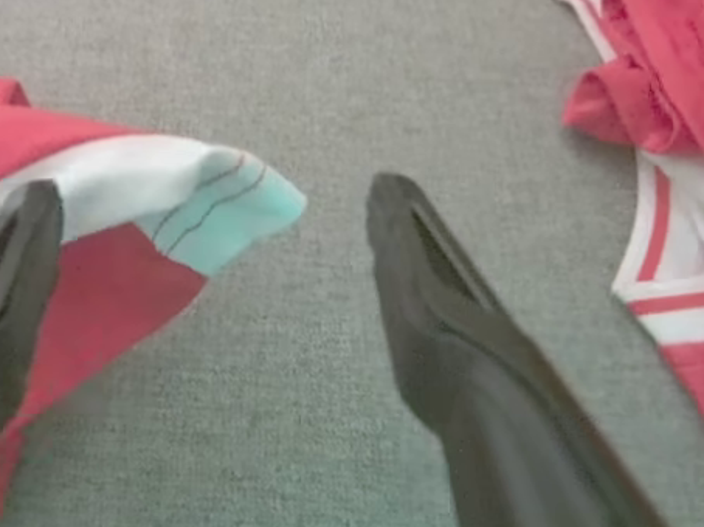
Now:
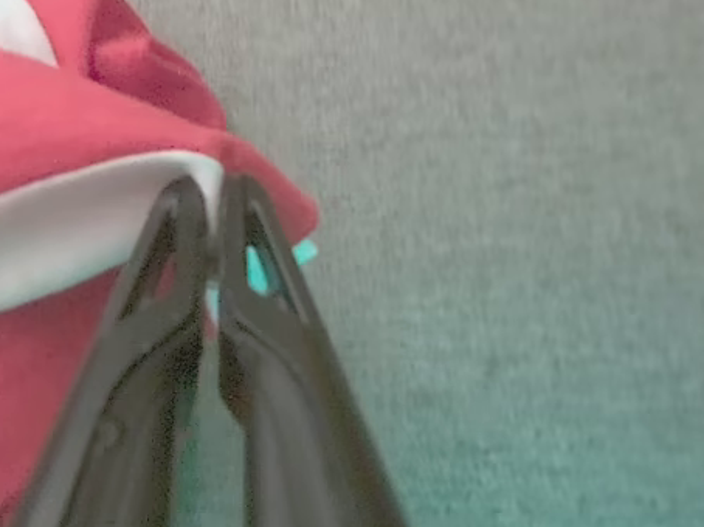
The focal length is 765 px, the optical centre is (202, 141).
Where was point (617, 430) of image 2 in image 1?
[332, 471]
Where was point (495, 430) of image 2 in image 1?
[249, 465]
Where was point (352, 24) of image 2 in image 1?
hidden
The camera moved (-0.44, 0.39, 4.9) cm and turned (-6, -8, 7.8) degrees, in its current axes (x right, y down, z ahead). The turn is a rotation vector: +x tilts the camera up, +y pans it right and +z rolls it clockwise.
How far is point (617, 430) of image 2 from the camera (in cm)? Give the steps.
Match in image 1: (332, 471)
Lens distortion: small
Without the rotation = (332, 471) rotated by (6, 8, -7.8) degrees = (477, 363)
Disparity in x = 477 - 617 = -140 px
Pixels from centre = 477 - 202 = 275 px
Depth = (focal length * move right - pixels from centre * move ahead) / disparity = (765 * (-0.44) - 275 * 4.9) / (-140) = (-336.6 - 1347.5) / (-140) = -1684.1 / (-140) = 12.0 cm
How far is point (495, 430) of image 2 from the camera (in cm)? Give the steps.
Match in image 1: (249, 465)
Lens distortion: small
Without the rotation = (249, 465) rotated by (6, 8, -7.8) degrees = (392, 364)
Disparity in x = 392 - 495 = -103 px
Pixels from centre = 392 - 202 = 190 px
Depth = (focal length * move right - pixels from centre * move ahead) / disparity = (765 * (-0.44) - 190 * 4.9) / (-103) = (-336.6 - 931) / (-103) = -1267.6 / (-103) = 12.3 cm
